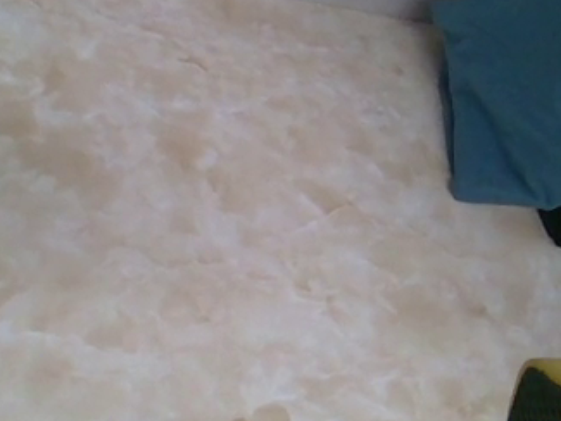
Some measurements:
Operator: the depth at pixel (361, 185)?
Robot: 595 mm
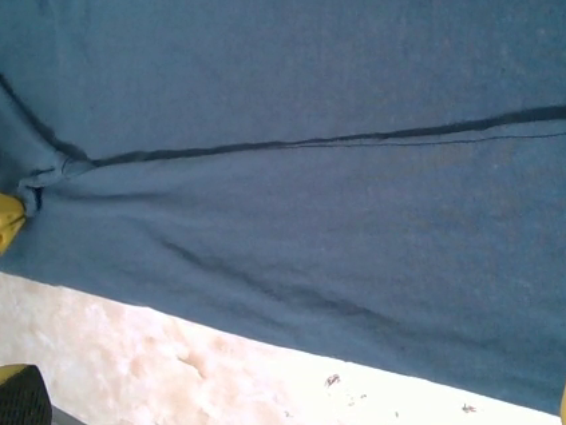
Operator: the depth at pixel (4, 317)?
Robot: 498 mm
